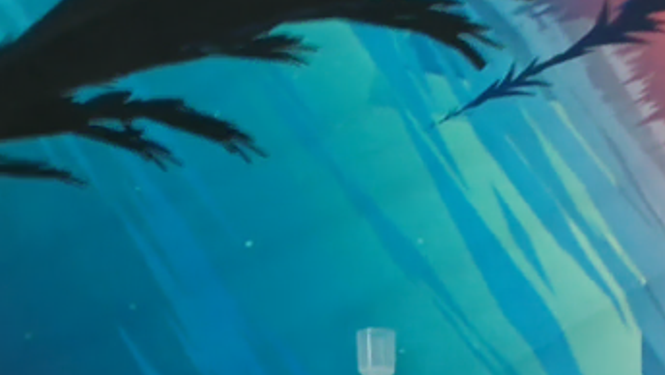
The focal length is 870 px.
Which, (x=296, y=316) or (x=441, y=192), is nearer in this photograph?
(x=296, y=316)

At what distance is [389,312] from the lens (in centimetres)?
35.6

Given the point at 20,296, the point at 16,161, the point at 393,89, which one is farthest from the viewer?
the point at 393,89

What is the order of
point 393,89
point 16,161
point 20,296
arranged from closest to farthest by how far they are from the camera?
point 20,296 → point 16,161 → point 393,89

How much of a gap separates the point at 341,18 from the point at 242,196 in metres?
0.101

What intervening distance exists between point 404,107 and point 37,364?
0.629 feet

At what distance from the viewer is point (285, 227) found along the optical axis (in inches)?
14.51

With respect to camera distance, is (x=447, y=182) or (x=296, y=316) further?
(x=447, y=182)

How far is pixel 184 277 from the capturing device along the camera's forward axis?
1.171ft

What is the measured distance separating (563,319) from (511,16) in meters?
0.145

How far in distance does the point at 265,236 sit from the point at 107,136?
0.086 meters

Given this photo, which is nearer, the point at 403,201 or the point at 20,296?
the point at 20,296

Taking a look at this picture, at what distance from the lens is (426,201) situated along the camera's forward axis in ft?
1.236

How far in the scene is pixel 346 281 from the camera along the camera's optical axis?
360 millimetres

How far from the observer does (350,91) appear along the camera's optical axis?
15.62 inches

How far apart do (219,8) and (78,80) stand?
7.5 centimetres

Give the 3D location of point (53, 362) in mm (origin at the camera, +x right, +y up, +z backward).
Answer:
(-111, -70, -339)

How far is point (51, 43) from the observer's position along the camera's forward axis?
400 mm

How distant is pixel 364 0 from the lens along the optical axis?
41.8 centimetres

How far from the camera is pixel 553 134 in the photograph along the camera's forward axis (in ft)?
1.288

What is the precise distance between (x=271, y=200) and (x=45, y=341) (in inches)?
4.35

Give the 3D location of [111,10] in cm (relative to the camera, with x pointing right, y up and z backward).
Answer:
(-10.5, 8.4, -40.9)

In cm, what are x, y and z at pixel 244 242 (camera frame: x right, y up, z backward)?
(-3.7, -2.3, -36.5)
